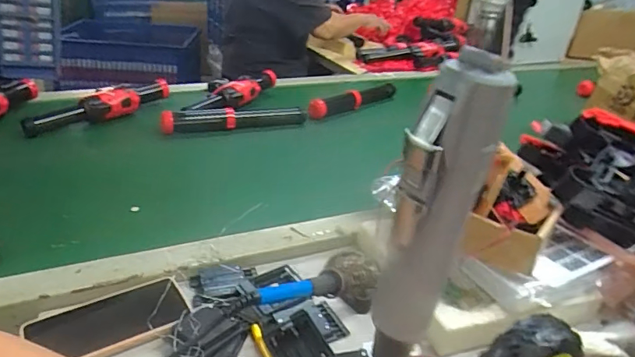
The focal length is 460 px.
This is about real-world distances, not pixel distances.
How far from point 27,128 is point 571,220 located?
0.880 metres

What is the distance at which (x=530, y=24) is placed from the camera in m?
1.529

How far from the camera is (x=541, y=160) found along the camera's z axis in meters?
0.681

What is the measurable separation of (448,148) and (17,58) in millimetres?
1280

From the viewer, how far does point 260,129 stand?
97.2 centimetres

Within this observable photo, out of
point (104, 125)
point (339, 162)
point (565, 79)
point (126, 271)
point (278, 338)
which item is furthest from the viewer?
point (565, 79)

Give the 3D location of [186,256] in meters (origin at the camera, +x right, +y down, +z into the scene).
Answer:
(-0.162, 0.096, 0.561)

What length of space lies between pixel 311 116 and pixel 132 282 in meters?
0.610

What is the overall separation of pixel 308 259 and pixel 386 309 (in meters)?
0.367

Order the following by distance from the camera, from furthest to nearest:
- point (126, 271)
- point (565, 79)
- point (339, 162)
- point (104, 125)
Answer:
1. point (565, 79)
2. point (339, 162)
3. point (104, 125)
4. point (126, 271)

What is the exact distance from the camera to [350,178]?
3.495 feet

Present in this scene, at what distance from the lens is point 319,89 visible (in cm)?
131.3

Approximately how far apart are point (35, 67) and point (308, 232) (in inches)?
38.18

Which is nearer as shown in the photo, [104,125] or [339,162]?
[104,125]

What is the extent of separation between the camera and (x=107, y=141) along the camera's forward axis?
2.886 feet

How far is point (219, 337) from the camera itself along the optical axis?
18.17 inches

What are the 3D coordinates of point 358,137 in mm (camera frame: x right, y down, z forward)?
(95, -96, 1089)

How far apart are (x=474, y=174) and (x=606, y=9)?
199.7 cm

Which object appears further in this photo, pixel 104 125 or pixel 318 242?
pixel 104 125

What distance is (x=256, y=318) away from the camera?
19.89 inches

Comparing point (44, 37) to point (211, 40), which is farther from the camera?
point (211, 40)

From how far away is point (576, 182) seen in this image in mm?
528

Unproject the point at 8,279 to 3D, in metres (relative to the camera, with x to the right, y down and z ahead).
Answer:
(-0.343, 0.112, 0.493)
